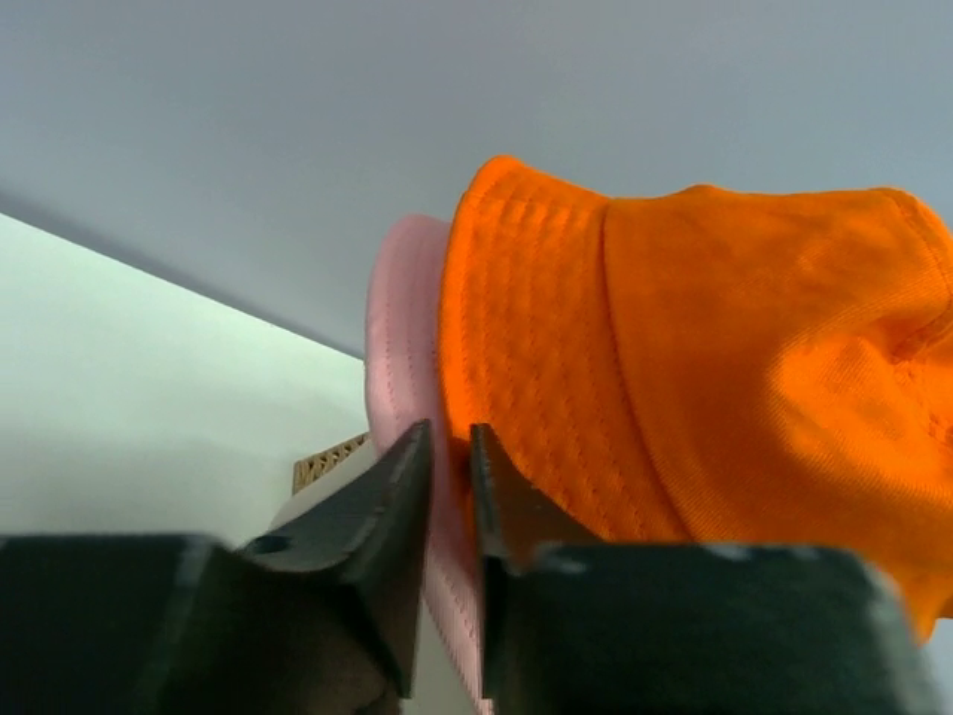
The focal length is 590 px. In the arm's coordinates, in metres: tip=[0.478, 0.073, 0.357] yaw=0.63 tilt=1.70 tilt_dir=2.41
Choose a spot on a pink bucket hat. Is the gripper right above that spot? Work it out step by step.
Pink bucket hat: pixel (402, 388)
Going straight down, the gripper lands at: (453, 431)
Error right in the picture ≈ -0.016 m
Error up in the picture ≈ 0.005 m
Picture right, in the arm's axes = (cos(yaw), sin(yaw)) = (cos(0.63), sin(0.63)) = (0.808, 0.589)
Picture up, in the arm's axes = (-sin(yaw), cos(yaw)) = (-0.589, 0.808)
Move = error right × picture right + error up × picture up = -0.016 × (0.808, 0.589) + 0.005 × (-0.589, 0.808) = (-0.016, -0.005) m
Goal = tip + move = (0.478, 0.073) + (-0.016, -0.005) = (0.462, 0.068) m
Distance to move = √((-0.016)² + (-0.005)²) = 0.017 m
Lined up (within 0.02 m)? 0.017 < 0.02, so yes
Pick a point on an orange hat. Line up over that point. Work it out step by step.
Orange hat: pixel (706, 364)
Going straight down, the gripper lands at: (453, 431)
Error right in the picture ≈ 0.015 m
Error up in the picture ≈ 0.002 m
Picture right, in the arm's axes = (cos(yaw), sin(yaw)) = (cos(0.63), sin(0.63)) = (0.808, 0.589)
Picture up, in the arm's axes = (-sin(yaw), cos(yaw)) = (-0.589, 0.808)
Move = error right × picture right + error up × picture up = 0.015 × (0.808, 0.589) + 0.002 × (-0.589, 0.808) = (0.011, 0.010) m
Goal = tip + move = (0.478, 0.073) + (0.011, 0.010) = (0.489, 0.083) m
Distance to move = √(0.011² + 0.010²) = 0.015 m
Already lined up (within 0.02 m)? 0.015 < 0.02, so yes
